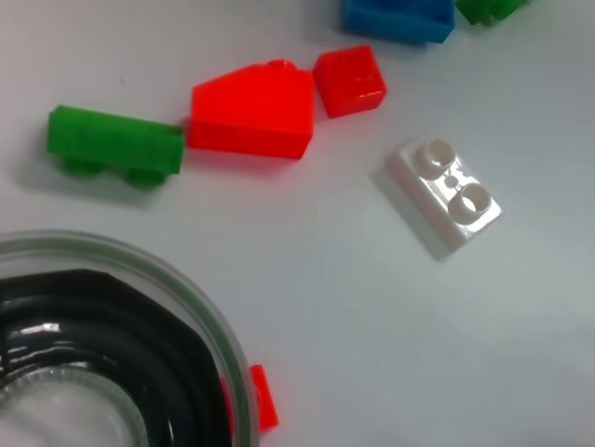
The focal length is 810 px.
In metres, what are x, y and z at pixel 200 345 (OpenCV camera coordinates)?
(-0.019, 0.024, 0.161)

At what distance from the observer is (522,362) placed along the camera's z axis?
21.6 centimetres

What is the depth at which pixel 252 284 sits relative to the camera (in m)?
0.208

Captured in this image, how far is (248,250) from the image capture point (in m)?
0.211

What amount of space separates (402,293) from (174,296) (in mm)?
78

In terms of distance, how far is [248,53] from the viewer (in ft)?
0.753

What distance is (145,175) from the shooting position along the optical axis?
204 mm

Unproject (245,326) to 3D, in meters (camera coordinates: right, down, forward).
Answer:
(-0.013, 0.026, 0.204)

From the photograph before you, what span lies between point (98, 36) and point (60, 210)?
0.050 meters

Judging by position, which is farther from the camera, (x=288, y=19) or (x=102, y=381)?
(x=288, y=19)

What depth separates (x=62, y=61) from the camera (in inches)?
8.54

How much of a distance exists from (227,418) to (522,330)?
0.315 ft

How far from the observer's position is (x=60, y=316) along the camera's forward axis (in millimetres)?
174

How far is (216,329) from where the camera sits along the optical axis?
154 mm

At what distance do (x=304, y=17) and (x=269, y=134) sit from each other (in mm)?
46

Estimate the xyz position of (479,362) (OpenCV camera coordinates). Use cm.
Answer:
(4.9, 3.7, 21.3)

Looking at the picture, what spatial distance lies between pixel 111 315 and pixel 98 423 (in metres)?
0.029

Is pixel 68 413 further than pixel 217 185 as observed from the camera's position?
No

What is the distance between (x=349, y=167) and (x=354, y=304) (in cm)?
3.9

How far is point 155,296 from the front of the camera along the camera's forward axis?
0.161 m
